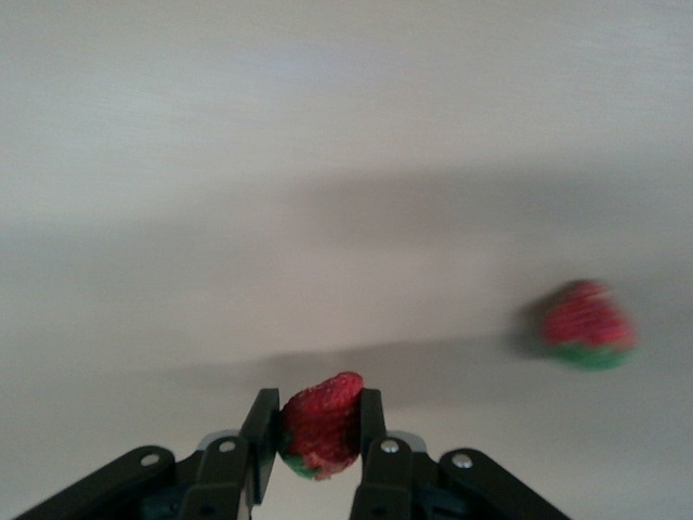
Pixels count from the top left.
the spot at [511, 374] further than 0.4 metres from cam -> no
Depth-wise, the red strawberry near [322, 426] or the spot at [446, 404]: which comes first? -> the red strawberry near [322, 426]
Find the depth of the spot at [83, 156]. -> 0.175 metres
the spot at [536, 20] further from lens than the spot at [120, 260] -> no
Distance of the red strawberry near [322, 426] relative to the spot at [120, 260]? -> 0.118 metres
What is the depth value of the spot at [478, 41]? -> 0.159 metres
